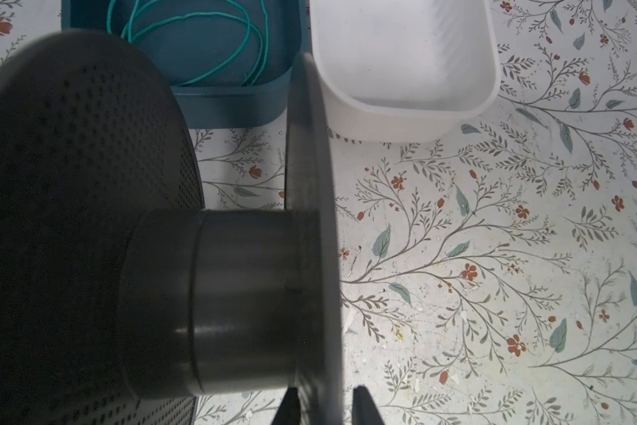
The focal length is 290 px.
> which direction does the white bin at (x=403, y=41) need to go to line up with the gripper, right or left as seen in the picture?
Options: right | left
left
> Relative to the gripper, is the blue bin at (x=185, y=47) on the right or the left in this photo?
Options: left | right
left
